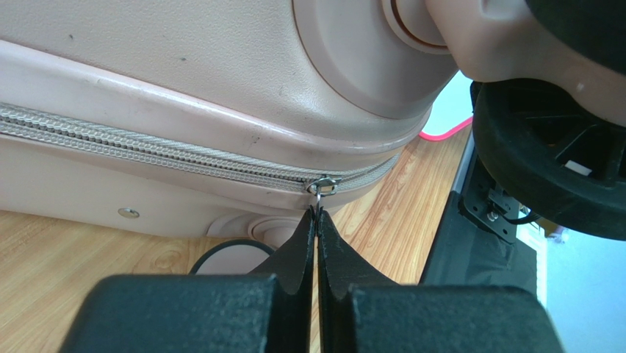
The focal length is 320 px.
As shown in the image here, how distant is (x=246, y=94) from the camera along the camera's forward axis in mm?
102

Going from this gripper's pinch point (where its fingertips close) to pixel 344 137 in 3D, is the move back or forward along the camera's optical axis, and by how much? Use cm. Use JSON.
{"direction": "back", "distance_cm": 3.2}

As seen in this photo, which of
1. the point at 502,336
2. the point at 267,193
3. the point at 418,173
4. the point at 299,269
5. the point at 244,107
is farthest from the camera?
the point at 418,173

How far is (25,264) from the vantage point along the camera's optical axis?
0.173m

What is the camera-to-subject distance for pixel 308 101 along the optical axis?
0.105m

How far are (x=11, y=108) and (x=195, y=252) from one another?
13.6 centimetres

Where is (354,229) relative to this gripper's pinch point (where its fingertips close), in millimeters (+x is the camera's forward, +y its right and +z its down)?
(125, 32, 25)

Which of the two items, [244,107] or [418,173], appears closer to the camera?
[244,107]

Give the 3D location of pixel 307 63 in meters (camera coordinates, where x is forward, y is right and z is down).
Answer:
(0.100, -0.003, -0.037)

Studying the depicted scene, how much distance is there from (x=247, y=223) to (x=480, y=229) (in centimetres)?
26.4

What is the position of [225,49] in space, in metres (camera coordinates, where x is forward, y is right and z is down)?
(0.093, -0.027, -0.038)

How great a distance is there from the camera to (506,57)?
75 mm

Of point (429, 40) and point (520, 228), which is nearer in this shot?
point (429, 40)

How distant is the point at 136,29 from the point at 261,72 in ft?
0.117

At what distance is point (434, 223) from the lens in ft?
1.042

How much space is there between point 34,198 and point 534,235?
1.479 feet

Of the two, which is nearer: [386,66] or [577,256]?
[386,66]

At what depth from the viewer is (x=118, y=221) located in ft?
0.591

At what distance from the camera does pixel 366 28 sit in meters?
0.092

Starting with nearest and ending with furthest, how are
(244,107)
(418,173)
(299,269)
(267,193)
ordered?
1. (299,269)
2. (244,107)
3. (267,193)
4. (418,173)

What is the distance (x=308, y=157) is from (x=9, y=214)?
18.9 cm

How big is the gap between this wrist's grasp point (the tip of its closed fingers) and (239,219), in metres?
0.054

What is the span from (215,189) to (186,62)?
0.054 m

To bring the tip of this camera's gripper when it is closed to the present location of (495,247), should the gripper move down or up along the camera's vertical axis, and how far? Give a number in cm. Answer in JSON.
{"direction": "down", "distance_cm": 5.3}

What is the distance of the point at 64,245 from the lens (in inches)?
7.27

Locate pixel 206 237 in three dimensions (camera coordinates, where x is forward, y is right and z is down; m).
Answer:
(0.219, -0.077, 0.040)

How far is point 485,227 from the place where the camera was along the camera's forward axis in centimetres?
33.6
